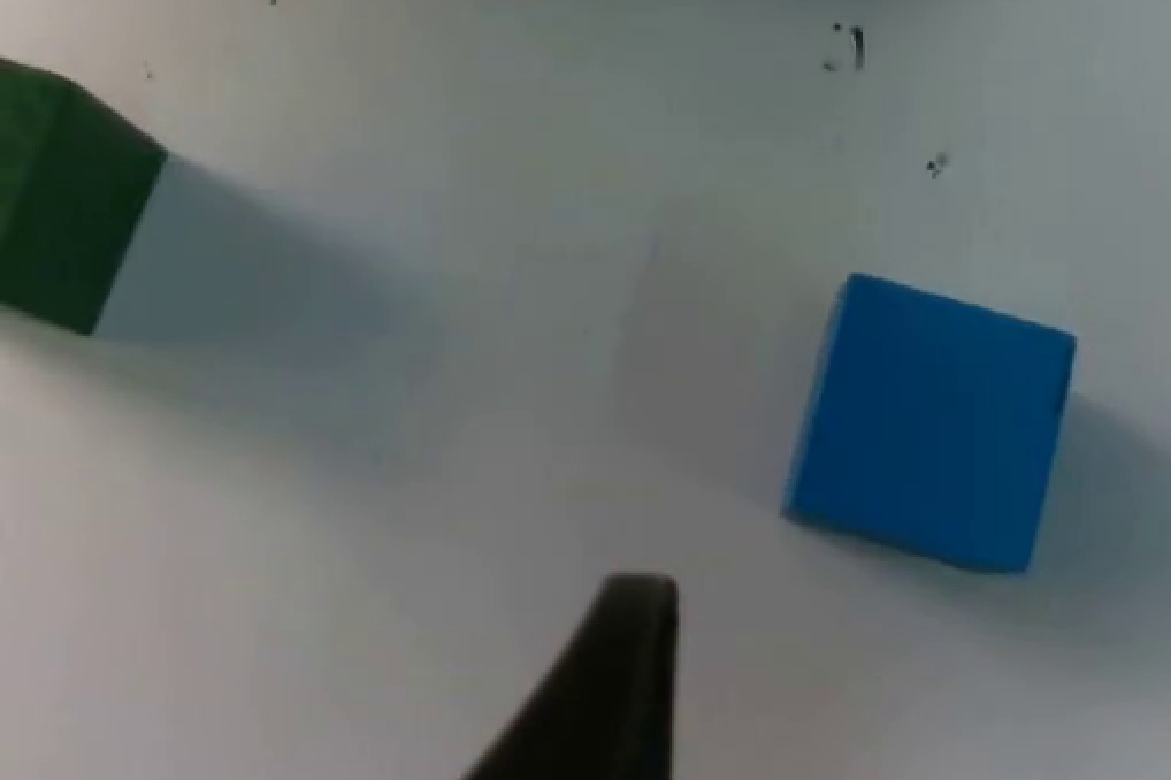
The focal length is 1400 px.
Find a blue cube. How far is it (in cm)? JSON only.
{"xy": [928, 447], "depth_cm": 28.0}
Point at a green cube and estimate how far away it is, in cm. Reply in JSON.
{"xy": [79, 171], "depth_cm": 30.6}
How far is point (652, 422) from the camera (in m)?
0.33
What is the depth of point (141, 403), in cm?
33.0
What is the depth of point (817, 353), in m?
0.33
